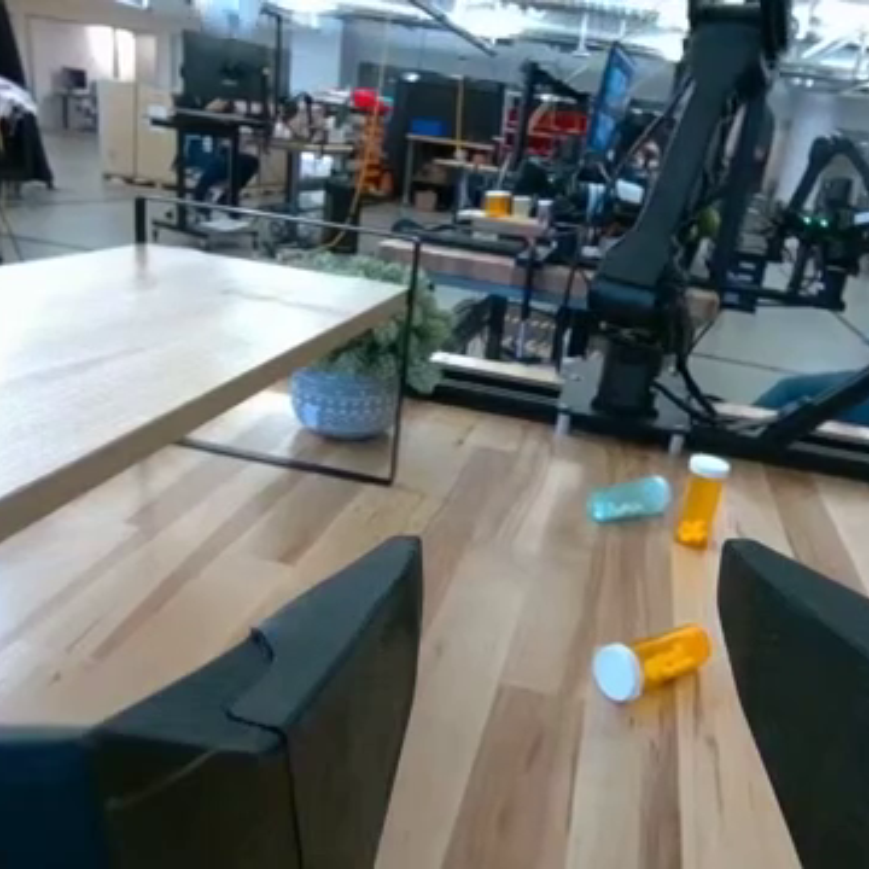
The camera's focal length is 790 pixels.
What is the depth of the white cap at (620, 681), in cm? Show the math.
Physical size ≈ 2.8 cm
Edges: (608, 645), (627, 702)
Size in the image = √((627 - 608)² + (702 - 645)²) = 60 px
Distance from the camera = focal length · physical size / size in the image = 790 · 2.8 / 60 = 36.9 cm
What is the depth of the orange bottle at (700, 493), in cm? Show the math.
Physical size ≈ 6.6 cm
Edges: (685, 544), (712, 457)
Size in the image = √((712 - 685)² + (544 - 457)²) = 91 px
Distance from the camera = focal length · physical size / size in the image = 790 · 6.6 / 91 = 57.3 cm
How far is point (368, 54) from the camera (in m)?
3.906
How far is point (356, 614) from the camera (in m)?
0.079
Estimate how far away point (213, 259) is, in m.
0.520
